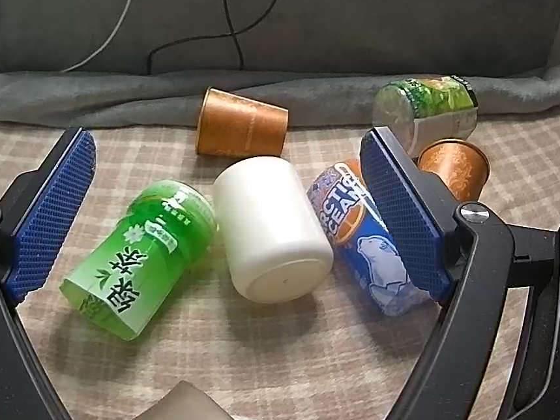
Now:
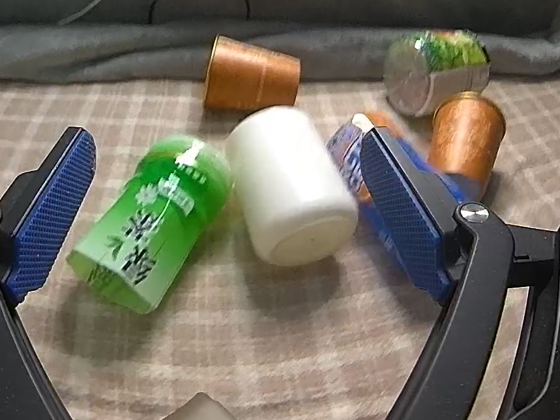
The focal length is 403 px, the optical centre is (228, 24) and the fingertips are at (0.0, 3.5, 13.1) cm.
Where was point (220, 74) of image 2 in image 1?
[210, 123]
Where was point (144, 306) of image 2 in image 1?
[128, 334]
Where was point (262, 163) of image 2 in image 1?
[243, 208]
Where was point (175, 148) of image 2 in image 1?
[163, 192]
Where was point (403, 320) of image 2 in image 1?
[376, 355]
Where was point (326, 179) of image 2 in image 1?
[303, 224]
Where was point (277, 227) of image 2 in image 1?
[253, 267]
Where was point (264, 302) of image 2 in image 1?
[242, 334]
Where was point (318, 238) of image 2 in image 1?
[291, 279]
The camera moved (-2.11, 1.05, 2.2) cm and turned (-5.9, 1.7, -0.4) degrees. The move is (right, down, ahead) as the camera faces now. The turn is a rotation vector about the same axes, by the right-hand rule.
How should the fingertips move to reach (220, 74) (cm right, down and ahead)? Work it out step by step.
In image 1: (210, 123)
Lens distortion: small
Without the rotation = (210, 123) rotated by (5.9, -1.7, 0.4) degrees = (198, 80)
Parallax in x = 198 − 220 = -22 px
Pixels from centre = 198 − 228 = -30 px
Depth = (focal length × move right − pixels from centre × move ahead) / parallax = (403 × (-2.11) − (-30) × 2.2) / (-22) = (-850.33 − (-66)) / (-22) = -784.33 / (-22) = 35.7 cm
Right of the camera = (x − centre x) × depth / focal length = (220 − 228) × 35.7 / 403 = -0.7 cm
Down from the camera = (y − centre y) × depth / focal length = (74 − 24) × 35.7 / 403 = 4.4 cm
From the fingertips = (right, down, depth) − fingertips = (-0.7, 4.4, 35.7) − (0.0, 3.5, 13.1) = (-0.7, 0.9, 22.6) cm
Between the fingers? no
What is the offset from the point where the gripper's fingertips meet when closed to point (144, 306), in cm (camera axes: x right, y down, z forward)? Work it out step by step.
In image 1: (128, 334)
Lens distortion: too large to triangulate
Depth by eye ≈ 18.5 cm
Right of the camera ≈ -4.8 cm
Down from the camera ≈ 16.2 cm
From the fingertips = (right, down, depth) − fingertips = (-4.8, 16.2, 18.5) − (0.0, 3.5, 13.1) = (-4.8, 12.7, 5.4) cm
Between the fingers? no
